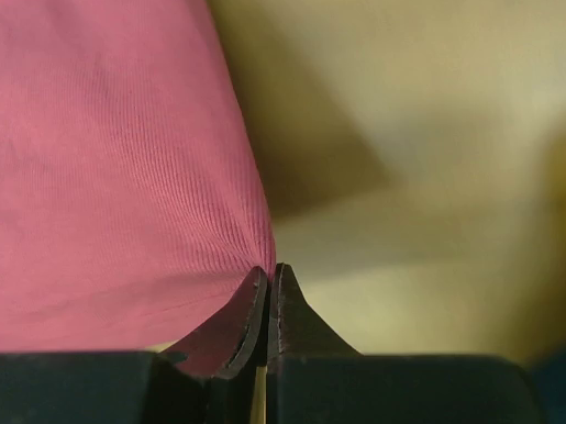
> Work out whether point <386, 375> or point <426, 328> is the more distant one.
In this photo, of point <386, 375> and point <426, 328>, the more distant one is point <426, 328>.
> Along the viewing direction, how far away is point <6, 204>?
The camera is separated from point <6, 204> by 23.6 cm.
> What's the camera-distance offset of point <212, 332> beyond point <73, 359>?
The offset in depth of point <212, 332> relative to point <73, 359> is 5.4 cm.
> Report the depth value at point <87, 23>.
In this image, the depth of point <87, 23> is roughly 20.0 cm.
